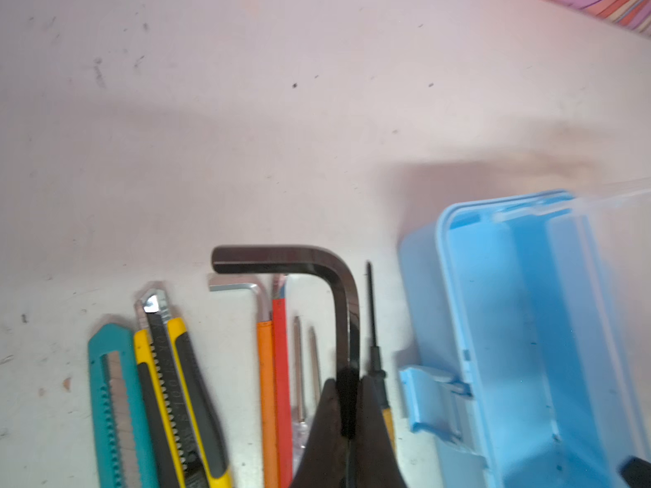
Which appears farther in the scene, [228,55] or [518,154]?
[518,154]

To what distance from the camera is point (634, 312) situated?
0.328 m

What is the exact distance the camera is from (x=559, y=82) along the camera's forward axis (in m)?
0.354

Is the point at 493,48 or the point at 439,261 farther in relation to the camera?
the point at 493,48

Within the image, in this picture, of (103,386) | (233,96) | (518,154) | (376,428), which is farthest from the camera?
(518,154)

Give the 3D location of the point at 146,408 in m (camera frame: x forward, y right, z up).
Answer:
(0.181, -0.112, -0.096)

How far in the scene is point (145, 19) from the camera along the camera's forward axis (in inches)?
8.90

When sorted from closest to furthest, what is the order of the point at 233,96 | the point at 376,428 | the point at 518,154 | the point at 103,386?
1. the point at 376,428
2. the point at 103,386
3. the point at 233,96
4. the point at 518,154

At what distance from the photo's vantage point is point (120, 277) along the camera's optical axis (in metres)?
0.198

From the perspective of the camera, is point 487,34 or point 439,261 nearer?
point 439,261

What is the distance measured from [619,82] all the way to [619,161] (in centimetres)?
12.8

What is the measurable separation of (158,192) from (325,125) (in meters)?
0.146

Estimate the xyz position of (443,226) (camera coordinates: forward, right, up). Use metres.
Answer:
(0.188, 0.082, 0.011)

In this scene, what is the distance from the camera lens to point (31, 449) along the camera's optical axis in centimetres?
17.6

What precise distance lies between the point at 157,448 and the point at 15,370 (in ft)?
0.313

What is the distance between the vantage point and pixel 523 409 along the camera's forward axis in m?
0.264

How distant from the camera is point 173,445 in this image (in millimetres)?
181

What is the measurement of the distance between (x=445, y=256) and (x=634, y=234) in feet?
1.230

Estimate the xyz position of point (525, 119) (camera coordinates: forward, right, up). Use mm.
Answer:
(326, 247, 144)

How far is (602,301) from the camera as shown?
18.7 centimetres

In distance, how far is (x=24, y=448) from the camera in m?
0.175

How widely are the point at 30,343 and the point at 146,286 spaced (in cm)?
6.7

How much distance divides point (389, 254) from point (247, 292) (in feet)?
0.415
